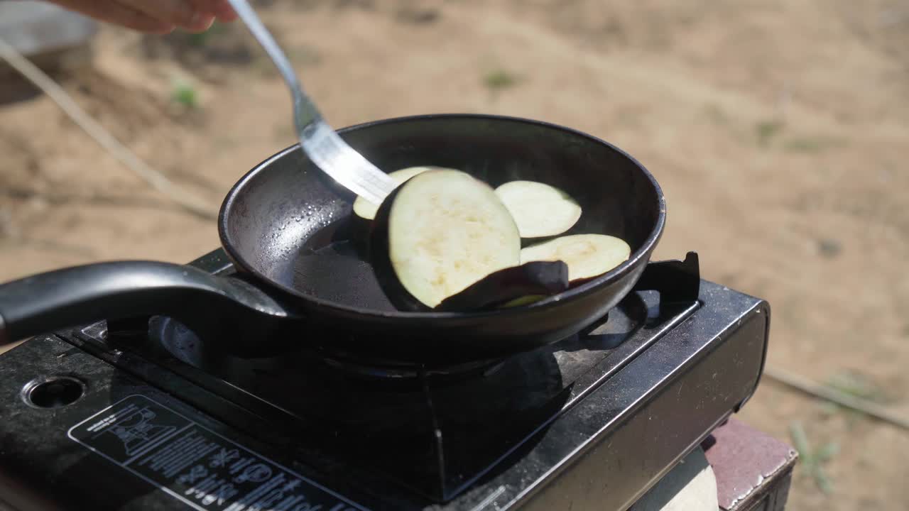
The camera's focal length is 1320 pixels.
What's the minimum gripper opening that fits around the eggplant slice near (441,238)? Use centimetres. ~8.1 cm.
How much distance separates the camera from the pan rim? Use centimetres. ~63.1 cm.
What's your best estimate of how long the pan rim is? Use centimetres. ~22.3 cm.
What's the depth to the eggplant slice near (441,238)? Use centimetres. ~73.7 cm.
